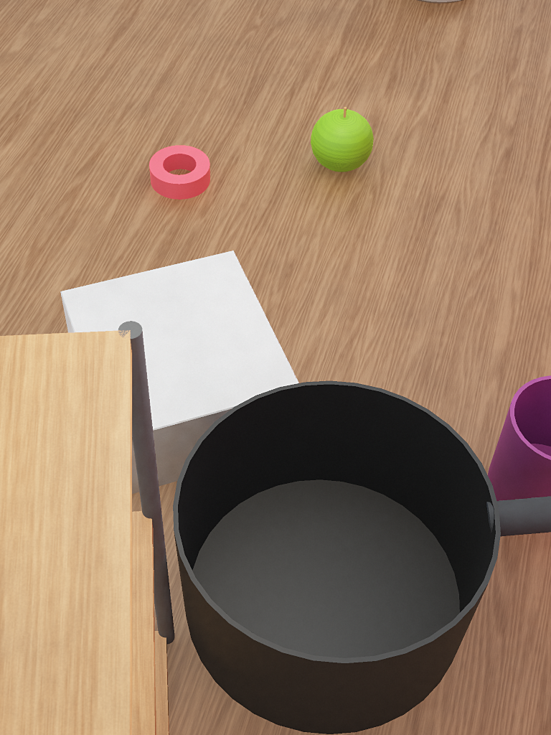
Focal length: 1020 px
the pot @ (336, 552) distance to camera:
29in
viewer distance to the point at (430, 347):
34in
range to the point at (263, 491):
30in
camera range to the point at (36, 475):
16in
